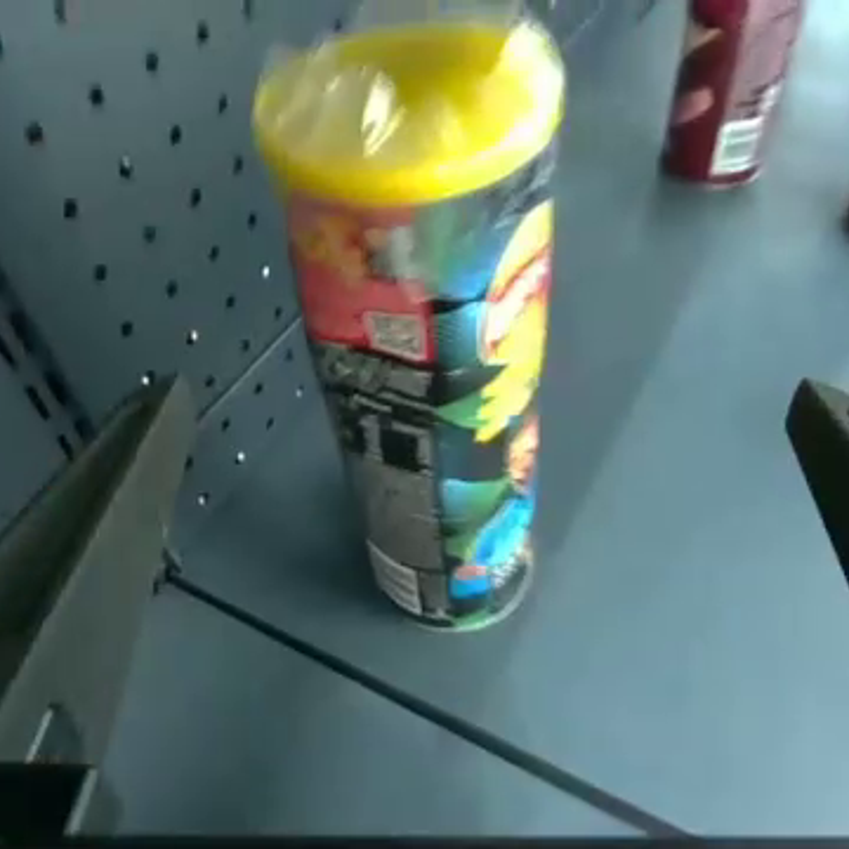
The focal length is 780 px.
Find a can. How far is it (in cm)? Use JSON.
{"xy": [746, 97], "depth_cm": 46.5}
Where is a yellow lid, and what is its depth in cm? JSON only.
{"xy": [404, 114], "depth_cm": 17.1}
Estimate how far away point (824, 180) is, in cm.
51.6
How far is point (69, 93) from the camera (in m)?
0.247
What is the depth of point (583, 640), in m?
0.309
